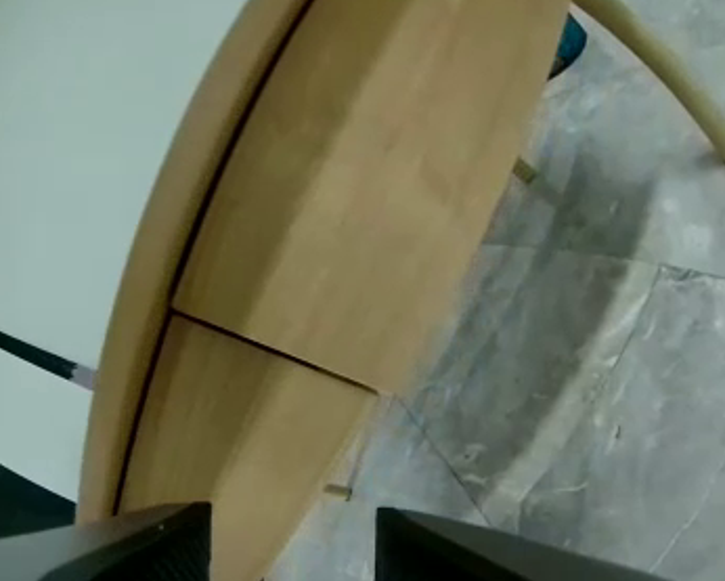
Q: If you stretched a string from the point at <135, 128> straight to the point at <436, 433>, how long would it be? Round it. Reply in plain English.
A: Roughly 127 centimeters in a straight line.
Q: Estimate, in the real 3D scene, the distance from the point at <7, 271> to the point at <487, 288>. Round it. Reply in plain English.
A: Straight line: 171 centimeters.
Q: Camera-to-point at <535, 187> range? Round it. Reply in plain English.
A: The camera is 80 centimeters from the point at <535, 187>.
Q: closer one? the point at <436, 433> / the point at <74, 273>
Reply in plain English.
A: The point at <436, 433>, I think.
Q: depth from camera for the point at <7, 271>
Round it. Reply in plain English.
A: Around 81 centimeters.
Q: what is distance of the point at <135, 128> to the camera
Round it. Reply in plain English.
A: Depth: 88 centimeters.
